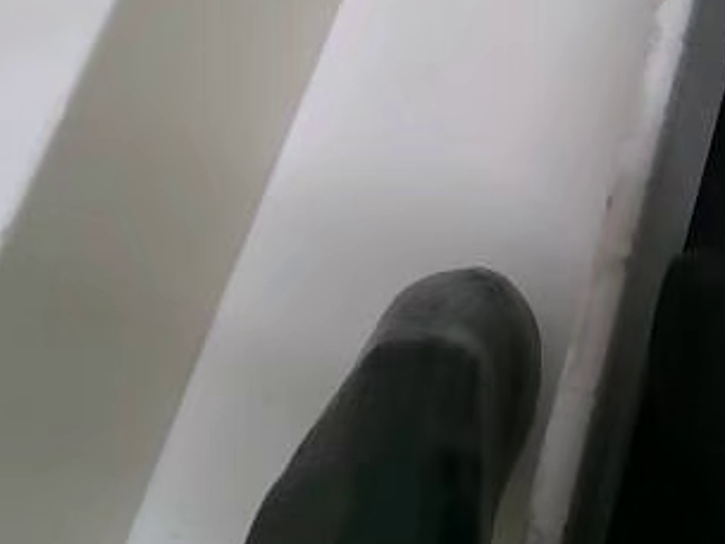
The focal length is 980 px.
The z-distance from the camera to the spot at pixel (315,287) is 143 mm.
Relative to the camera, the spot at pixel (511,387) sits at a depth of 83 mm.
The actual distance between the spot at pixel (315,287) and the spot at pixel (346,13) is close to 47 mm.
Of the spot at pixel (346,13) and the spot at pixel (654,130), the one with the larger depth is the spot at pixel (346,13).
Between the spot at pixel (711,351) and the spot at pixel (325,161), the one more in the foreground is the spot at pixel (711,351).
